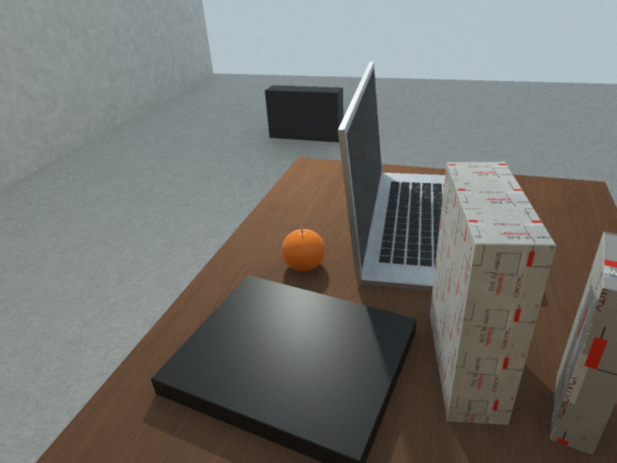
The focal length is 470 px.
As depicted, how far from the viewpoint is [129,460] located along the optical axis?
438 millimetres

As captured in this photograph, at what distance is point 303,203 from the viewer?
852 millimetres

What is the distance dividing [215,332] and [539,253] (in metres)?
0.355

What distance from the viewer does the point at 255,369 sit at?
491 millimetres

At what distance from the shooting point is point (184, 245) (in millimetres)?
2325

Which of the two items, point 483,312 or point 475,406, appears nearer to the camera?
point 483,312

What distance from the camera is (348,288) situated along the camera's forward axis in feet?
2.089

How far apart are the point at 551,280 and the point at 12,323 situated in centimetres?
199.7

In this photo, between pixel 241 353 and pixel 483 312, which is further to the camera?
pixel 241 353

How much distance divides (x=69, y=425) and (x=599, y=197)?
859 mm

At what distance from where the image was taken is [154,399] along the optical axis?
19.52 inches

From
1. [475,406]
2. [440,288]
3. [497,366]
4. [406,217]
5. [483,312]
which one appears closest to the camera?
[483,312]

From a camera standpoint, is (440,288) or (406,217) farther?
(406,217)

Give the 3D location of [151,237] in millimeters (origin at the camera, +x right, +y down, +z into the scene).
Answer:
(-806, 30, 2405)

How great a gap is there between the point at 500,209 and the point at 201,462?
13.71 inches

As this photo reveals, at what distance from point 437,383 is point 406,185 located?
1.455 ft

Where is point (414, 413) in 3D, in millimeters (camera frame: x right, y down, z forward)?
(105, 181, 464)

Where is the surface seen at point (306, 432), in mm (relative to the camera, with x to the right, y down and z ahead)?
(-2, 182, 424)

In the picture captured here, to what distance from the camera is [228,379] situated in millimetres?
481

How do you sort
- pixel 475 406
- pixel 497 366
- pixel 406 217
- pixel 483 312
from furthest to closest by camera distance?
pixel 406 217 > pixel 475 406 > pixel 497 366 > pixel 483 312

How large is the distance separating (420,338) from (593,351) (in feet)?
0.679

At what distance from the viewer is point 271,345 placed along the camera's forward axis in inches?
20.44

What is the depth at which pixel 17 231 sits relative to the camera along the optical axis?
2.534 m
